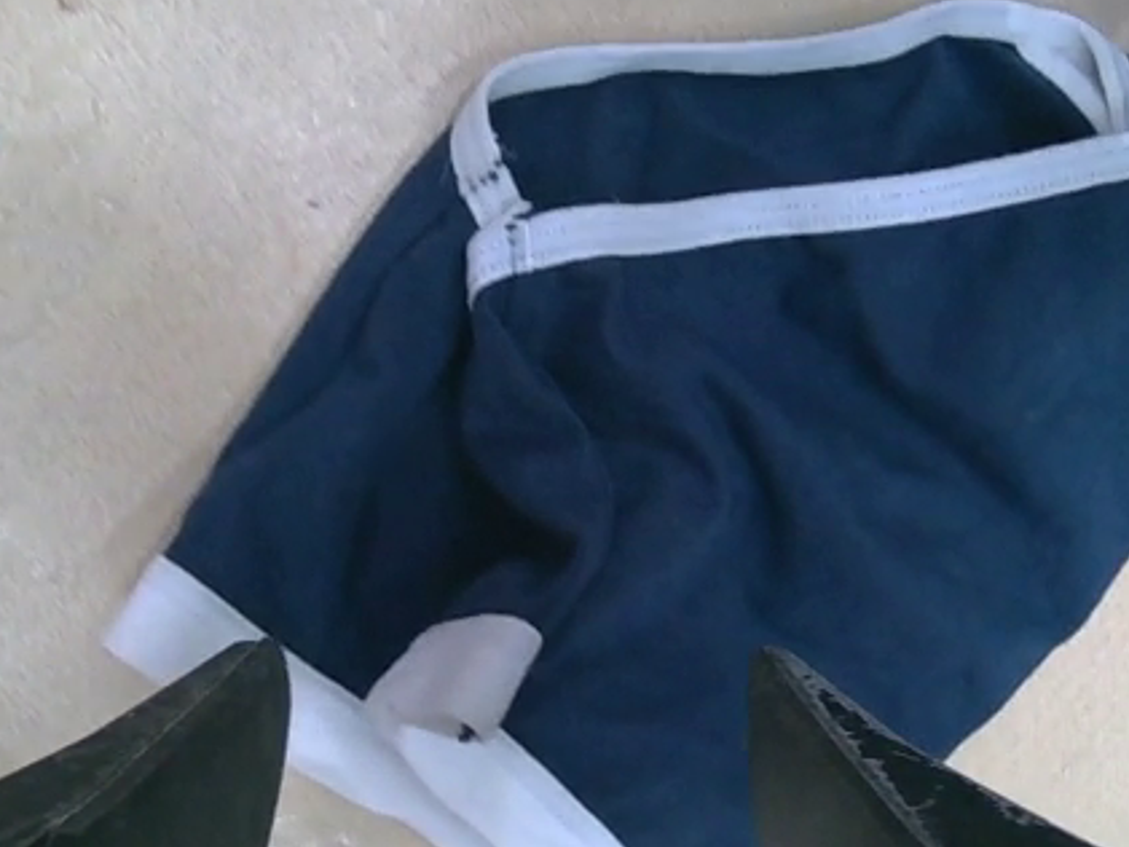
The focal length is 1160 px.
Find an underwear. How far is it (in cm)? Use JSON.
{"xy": [795, 325], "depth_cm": 22.3}
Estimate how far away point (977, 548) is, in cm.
23.4
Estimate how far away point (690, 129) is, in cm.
21.0
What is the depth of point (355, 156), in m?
0.197
